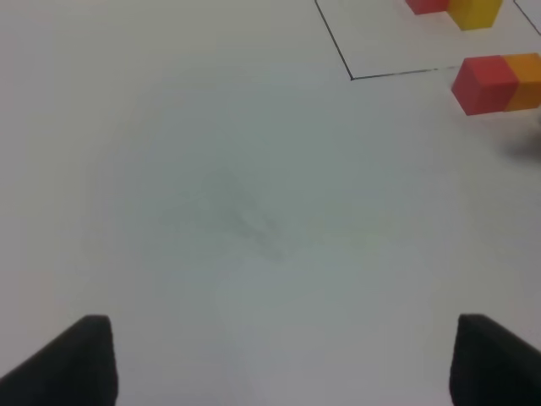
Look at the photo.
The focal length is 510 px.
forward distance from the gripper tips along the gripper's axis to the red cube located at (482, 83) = 0.331m
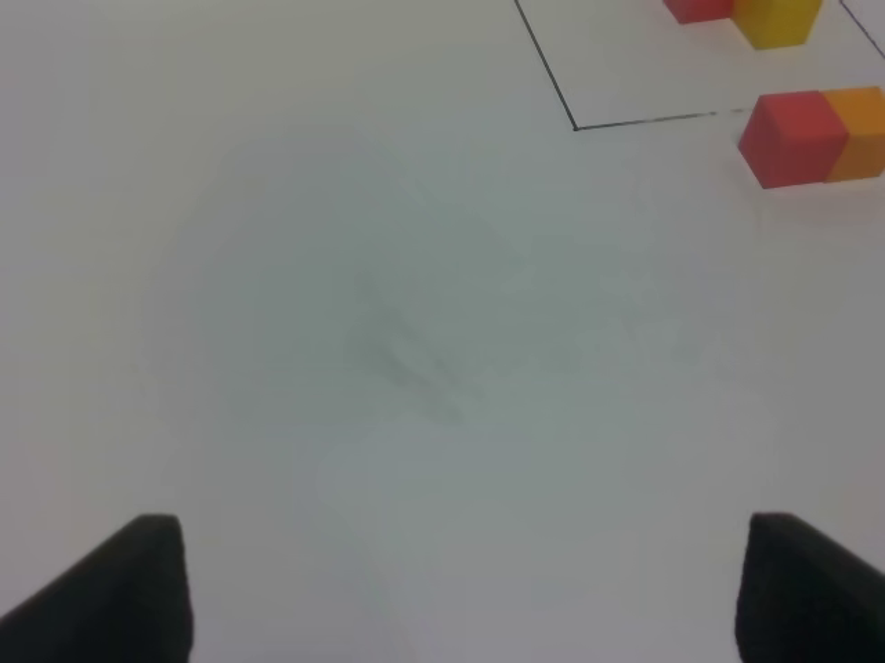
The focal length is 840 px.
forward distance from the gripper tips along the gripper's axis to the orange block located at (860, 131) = 0.324m
